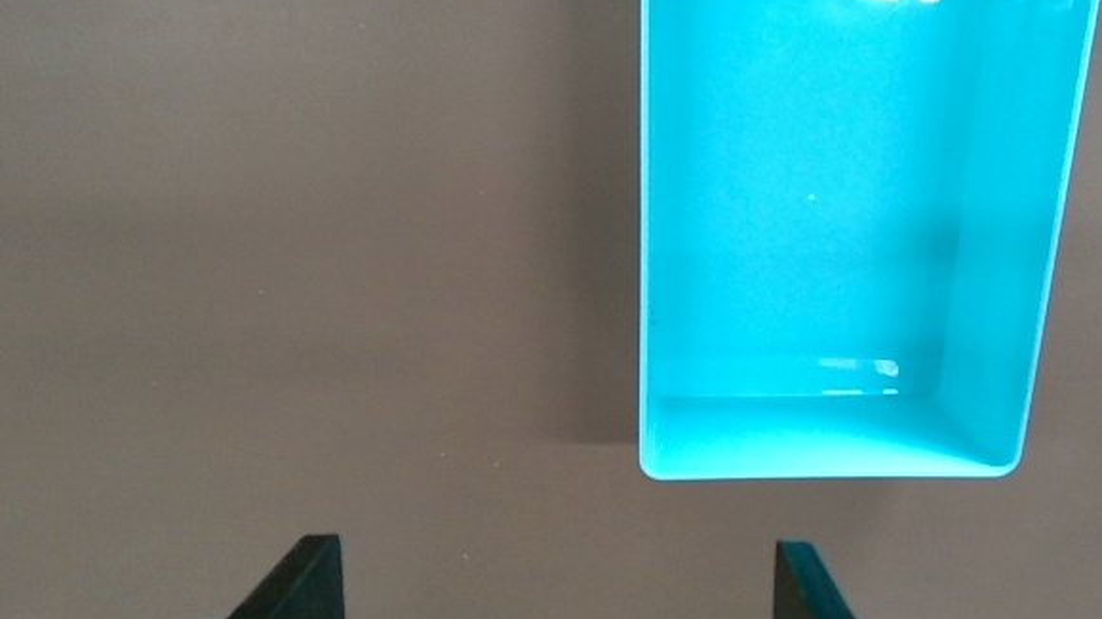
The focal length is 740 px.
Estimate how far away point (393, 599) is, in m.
0.615
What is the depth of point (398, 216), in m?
0.521
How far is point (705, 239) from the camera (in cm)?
52.6
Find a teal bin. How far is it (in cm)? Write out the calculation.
Position in the image: (865, 86)
Endpoints: (643, 198), (1063, 200)
Span in pixels = √((1063 - 643)² + (200 - 198)²) = 420 px
Actual span ≈ 25.7 cm
Distance = focal length · actual span / span in pixels = 740 · 25.7 / 420 = 45.3 cm
